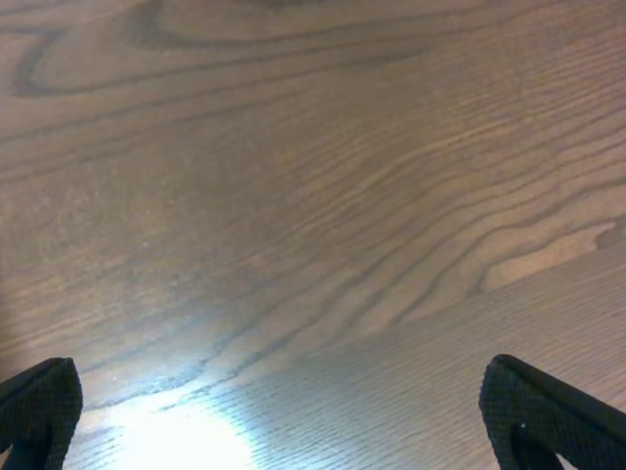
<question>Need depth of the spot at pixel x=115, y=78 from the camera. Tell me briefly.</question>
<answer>Approximately 0.293 m.</answer>
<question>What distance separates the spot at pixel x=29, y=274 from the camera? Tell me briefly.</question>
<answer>I'd say 0.287 m.</answer>
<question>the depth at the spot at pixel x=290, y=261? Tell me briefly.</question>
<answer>I'd say 0.316 m.</answer>
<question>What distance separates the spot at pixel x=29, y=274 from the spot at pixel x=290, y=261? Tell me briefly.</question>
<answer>Somewhere around 0.189 m.</answer>
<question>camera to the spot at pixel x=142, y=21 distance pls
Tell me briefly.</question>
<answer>Its depth is about 0.295 m.</answer>
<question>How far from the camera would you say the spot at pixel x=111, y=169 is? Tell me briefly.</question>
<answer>Close to 0.294 m.</answer>
